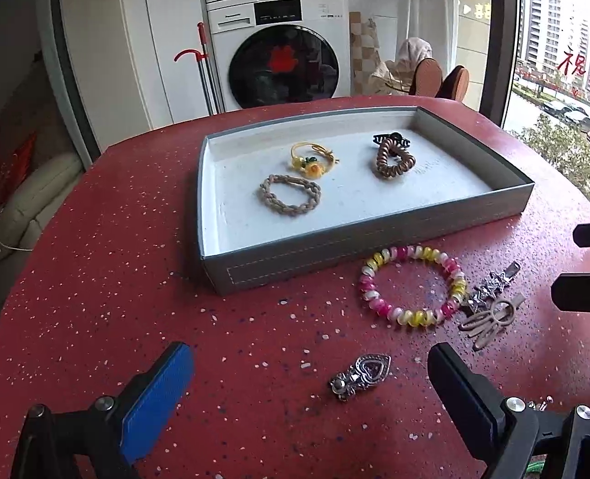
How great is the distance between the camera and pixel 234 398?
131 mm

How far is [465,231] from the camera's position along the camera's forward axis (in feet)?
0.668

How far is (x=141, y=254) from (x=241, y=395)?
15.8 cm

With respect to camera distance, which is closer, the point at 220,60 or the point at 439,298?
the point at 439,298

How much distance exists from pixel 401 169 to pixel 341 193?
0.206ft

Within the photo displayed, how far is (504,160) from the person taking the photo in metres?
0.224

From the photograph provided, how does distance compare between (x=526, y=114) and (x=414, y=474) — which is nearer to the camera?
(x=414, y=474)

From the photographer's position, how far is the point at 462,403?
0.068 m

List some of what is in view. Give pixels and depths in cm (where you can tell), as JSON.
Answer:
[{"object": "tabletop", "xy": [124, 316], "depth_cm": 17.7}, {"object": "tray", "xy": [353, 234], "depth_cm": 17.1}, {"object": "heart clip", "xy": [360, 375], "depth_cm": 12.8}, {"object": "bracelet", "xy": [412, 286]}]

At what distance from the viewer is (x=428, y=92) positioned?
2.700ft

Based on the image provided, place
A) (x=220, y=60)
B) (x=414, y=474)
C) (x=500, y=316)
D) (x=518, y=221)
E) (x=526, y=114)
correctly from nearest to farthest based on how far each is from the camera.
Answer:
(x=414, y=474), (x=500, y=316), (x=518, y=221), (x=220, y=60), (x=526, y=114)

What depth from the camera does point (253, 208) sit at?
0.244m

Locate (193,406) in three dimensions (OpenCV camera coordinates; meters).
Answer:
(-0.057, 0.090, 0.128)

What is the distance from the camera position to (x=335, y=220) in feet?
0.725

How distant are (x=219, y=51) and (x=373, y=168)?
44.76 inches

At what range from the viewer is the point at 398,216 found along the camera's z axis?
0.171m

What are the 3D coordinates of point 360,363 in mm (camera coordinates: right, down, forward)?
(34, 64, 133)

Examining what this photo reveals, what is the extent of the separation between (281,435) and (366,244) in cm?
12.7
